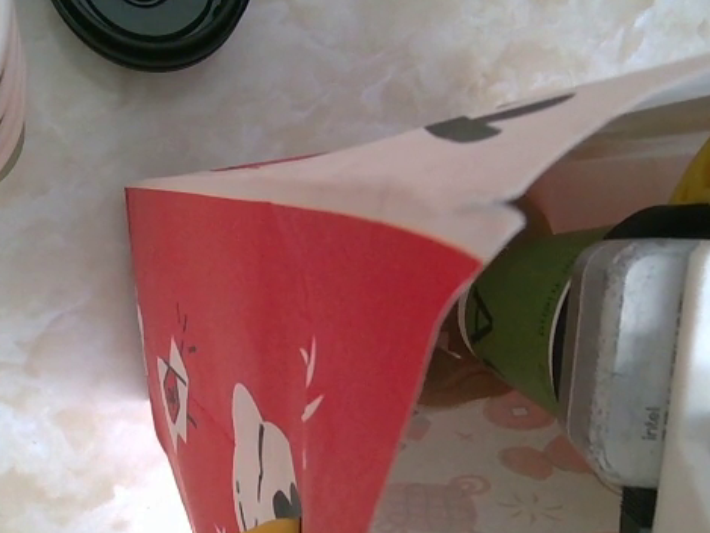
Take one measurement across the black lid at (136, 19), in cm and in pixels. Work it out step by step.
True size ≈ 7.3 cm
Edge pixels: (64, 19), (238, 19)
Apparent size = 238 - 64 = 174 px
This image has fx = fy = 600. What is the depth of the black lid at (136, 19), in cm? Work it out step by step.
Depth = focal length · true size / apparent size = 600 · 7.3 / 174 = 25.2 cm
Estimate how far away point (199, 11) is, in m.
0.270
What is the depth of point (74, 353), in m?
0.288
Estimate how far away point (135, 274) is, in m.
0.284
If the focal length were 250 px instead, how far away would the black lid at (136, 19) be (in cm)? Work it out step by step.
Depth = focal length · true size / apparent size = 250 · 7.3 / 174 = 10.5 cm
